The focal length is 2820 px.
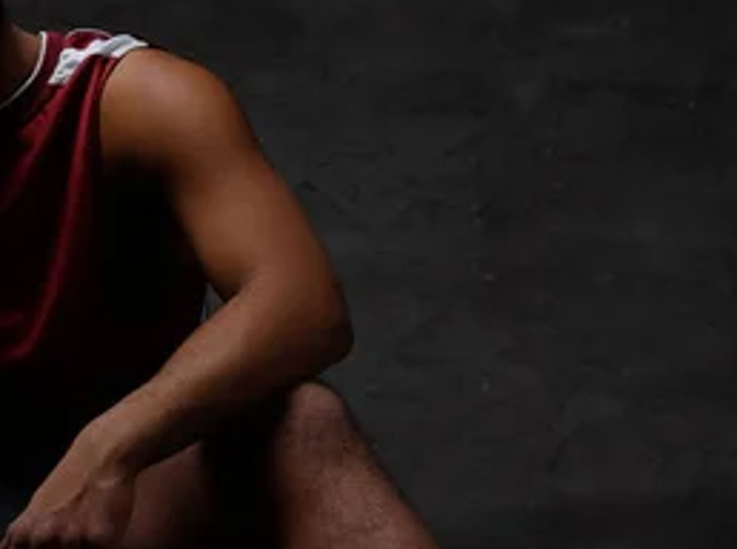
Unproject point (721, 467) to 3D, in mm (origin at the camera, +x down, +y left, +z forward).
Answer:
(313, -573, 4579)

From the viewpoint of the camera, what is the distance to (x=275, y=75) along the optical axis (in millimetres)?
4579

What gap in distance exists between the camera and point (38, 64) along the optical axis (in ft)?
9.59

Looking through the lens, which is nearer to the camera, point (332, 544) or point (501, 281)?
point (332, 544)

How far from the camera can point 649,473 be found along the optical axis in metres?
4.57

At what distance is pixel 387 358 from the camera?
179 inches

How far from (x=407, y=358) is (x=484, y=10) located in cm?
58

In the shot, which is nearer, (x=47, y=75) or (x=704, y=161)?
(x=47, y=75)

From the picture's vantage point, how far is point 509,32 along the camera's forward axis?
4590 millimetres

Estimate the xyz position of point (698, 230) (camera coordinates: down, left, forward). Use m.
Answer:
(-0.07, -0.54, 4.59)

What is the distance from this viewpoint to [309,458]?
2.65 metres

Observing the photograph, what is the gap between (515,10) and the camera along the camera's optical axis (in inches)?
181

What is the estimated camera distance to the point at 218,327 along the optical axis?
8.64ft

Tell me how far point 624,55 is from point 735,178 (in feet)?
0.88

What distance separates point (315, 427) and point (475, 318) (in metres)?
1.91

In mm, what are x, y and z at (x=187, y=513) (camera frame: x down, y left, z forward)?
(236, 180, 2786)

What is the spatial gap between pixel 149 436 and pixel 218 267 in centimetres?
21

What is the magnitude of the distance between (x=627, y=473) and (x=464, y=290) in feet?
1.30

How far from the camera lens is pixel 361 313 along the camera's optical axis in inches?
179

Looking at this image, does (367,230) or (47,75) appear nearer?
(47,75)

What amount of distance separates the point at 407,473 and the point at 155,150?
181 centimetres
